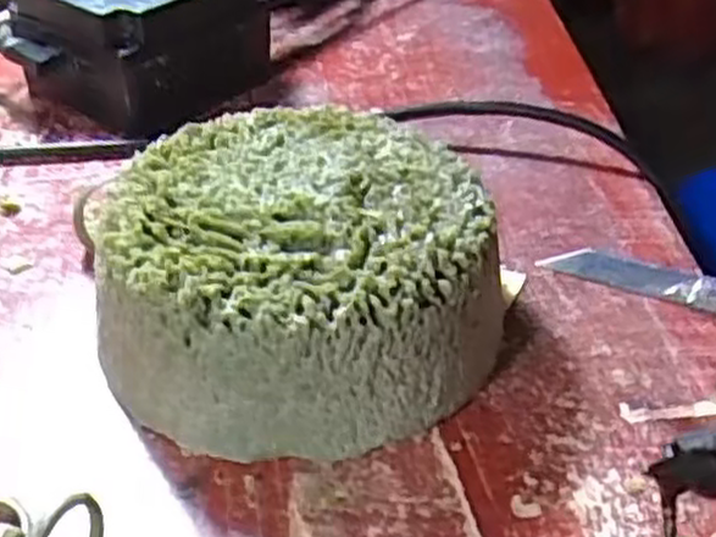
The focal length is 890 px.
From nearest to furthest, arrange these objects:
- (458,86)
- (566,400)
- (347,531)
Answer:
(347,531)
(566,400)
(458,86)

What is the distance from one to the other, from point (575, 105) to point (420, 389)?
0.644 ft

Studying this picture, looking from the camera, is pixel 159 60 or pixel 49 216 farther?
pixel 159 60

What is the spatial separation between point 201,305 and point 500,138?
18.0 cm

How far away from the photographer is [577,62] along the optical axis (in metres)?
0.40

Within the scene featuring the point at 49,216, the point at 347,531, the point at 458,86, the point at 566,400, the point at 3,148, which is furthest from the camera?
the point at 458,86

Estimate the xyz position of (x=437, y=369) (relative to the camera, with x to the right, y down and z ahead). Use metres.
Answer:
(0.019, 0.024, 0.214)

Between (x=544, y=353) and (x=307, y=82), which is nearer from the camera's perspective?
(x=544, y=353)

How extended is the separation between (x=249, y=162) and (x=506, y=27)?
23.4 cm

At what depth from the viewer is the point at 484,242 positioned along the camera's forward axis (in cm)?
22.1

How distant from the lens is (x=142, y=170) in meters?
0.24

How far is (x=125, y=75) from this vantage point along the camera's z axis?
1.056 ft

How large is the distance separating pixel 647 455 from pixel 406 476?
59 millimetres

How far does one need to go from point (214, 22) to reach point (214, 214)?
0.501ft

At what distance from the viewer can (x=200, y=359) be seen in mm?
202

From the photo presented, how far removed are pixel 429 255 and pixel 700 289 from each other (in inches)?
2.51

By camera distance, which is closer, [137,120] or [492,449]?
[492,449]

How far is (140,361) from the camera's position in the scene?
0.21 meters

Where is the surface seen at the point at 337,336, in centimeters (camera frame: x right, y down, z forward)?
(-0.5, 1.5, 19.7)

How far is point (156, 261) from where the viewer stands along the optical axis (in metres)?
0.20

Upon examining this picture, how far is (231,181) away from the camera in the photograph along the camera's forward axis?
22.8cm

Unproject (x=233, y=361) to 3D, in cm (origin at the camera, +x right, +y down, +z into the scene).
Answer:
(-2.8, 2.1, 19.9)

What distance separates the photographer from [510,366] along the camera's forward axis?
0.24 m
